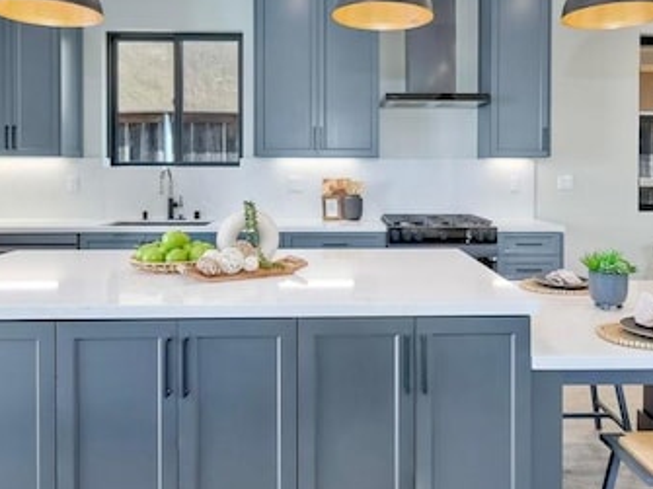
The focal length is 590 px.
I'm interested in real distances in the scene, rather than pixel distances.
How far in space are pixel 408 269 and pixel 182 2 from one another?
328 cm

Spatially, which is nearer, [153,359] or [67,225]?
[153,359]

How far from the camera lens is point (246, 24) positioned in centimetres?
443

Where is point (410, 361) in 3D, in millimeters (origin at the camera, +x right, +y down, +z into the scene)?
(246, 332, 1747)

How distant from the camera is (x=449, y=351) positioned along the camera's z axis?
5.74ft

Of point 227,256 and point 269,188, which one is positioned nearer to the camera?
point 227,256

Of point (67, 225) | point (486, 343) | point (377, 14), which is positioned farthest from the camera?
point (67, 225)

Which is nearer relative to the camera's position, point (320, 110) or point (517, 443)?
point (517, 443)

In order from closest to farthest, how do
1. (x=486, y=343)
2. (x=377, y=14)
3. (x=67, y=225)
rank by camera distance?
(x=486, y=343) < (x=377, y=14) < (x=67, y=225)

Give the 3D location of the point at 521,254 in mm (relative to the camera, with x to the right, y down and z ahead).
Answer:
(1323, 55, 3953)

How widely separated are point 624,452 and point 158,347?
4.53 ft

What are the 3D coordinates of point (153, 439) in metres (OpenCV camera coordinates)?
(-0.49, 0.55, 1.78)

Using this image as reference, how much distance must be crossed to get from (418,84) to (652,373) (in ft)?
9.50

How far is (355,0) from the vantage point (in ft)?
6.59

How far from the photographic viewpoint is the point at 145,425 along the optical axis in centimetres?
178

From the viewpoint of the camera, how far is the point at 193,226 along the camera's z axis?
13.5ft

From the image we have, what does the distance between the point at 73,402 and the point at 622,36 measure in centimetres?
446

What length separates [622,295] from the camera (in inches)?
81.5

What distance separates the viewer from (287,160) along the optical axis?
451 centimetres

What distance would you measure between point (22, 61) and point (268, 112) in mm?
1735

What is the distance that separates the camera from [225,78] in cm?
459

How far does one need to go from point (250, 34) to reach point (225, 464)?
11.5ft

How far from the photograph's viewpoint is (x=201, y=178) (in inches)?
180
